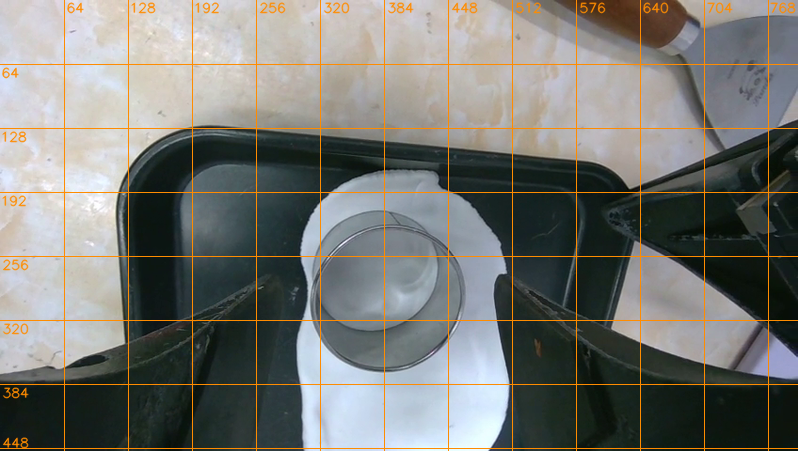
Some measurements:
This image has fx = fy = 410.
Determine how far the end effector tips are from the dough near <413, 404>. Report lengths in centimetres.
11.1
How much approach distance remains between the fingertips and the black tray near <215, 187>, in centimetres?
5.2
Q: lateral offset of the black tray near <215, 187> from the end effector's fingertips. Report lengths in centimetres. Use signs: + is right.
-7.9
